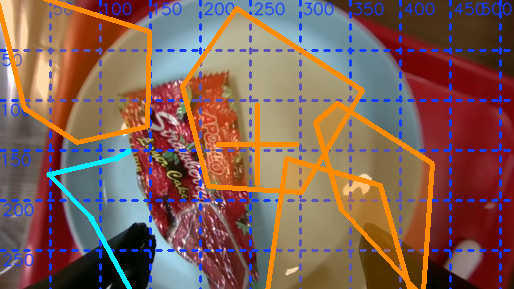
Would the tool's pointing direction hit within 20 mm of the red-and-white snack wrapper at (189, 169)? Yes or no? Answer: No.
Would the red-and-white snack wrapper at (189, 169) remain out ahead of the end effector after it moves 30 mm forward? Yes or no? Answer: Yes.
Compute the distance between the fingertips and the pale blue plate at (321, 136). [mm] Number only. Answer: 82
